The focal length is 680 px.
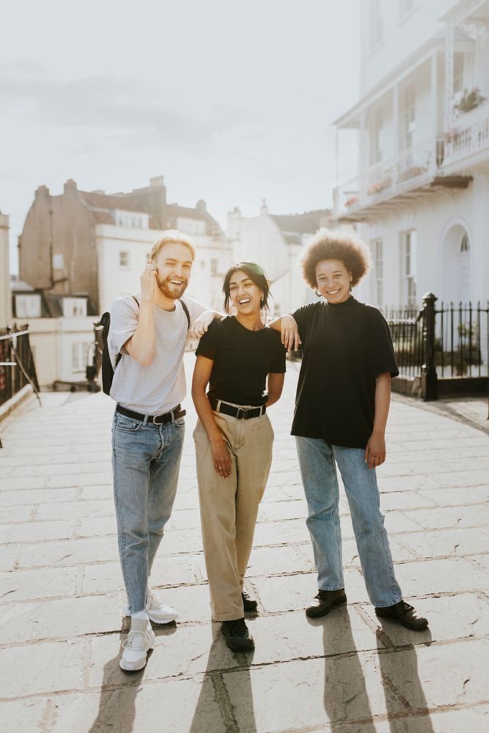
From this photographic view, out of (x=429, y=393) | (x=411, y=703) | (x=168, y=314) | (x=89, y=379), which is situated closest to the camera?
(x=411, y=703)

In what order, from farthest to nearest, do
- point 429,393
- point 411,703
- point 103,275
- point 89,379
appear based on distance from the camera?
point 103,275
point 89,379
point 429,393
point 411,703

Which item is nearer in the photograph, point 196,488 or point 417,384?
point 196,488

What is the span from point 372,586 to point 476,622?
51 centimetres

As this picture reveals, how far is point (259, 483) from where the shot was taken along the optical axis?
3.19 metres

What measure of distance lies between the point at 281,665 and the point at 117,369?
4.70 ft

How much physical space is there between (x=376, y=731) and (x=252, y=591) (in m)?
1.26

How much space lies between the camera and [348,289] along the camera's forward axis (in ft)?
11.0

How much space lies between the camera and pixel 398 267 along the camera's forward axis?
19.1m

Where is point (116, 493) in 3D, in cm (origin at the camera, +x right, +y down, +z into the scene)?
(-57, 56, 300)

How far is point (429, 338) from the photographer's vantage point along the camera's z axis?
10.4m

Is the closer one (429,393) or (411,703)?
(411,703)

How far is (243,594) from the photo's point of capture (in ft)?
11.3

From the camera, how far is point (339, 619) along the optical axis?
3.25 metres

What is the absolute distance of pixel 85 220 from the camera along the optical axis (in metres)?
42.3

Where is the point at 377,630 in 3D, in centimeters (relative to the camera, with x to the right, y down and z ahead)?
(61, 122, 313)

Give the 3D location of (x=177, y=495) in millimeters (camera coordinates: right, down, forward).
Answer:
(-546, 1060, 5562)

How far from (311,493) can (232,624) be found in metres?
0.74

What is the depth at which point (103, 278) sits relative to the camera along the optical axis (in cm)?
4231

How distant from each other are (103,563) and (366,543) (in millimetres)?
1655

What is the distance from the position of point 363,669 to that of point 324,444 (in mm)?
1028

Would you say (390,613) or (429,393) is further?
(429,393)

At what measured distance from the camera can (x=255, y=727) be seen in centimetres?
242
